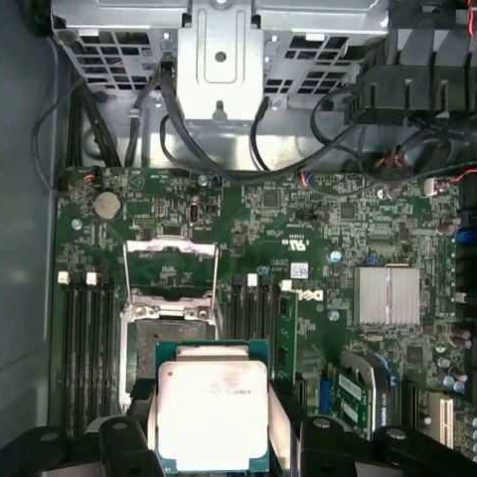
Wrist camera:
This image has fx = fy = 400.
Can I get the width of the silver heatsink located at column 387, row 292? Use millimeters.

It measures about 46 mm.

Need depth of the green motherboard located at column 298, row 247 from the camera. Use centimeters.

It's about 29.6 cm away.

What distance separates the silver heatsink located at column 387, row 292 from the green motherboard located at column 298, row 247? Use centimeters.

roughly 7.0 cm

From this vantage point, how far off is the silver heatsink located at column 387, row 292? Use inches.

About 11.1 in.

